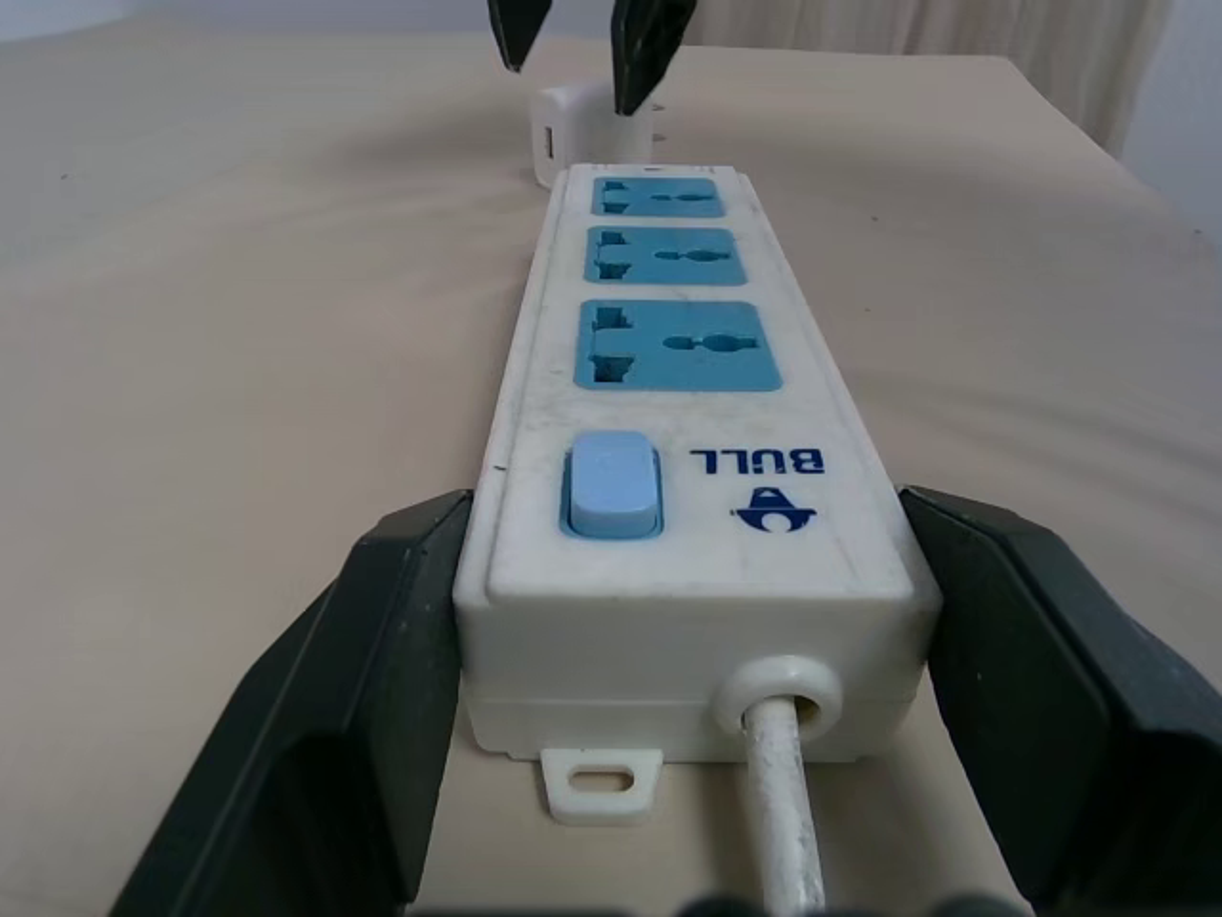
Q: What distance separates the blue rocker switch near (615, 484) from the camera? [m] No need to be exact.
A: Close to 0.09 m.
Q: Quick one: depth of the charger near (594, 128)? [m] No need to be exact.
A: The depth is 0.29 m.
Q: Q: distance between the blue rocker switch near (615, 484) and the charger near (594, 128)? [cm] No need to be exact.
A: Roughly 23 cm.
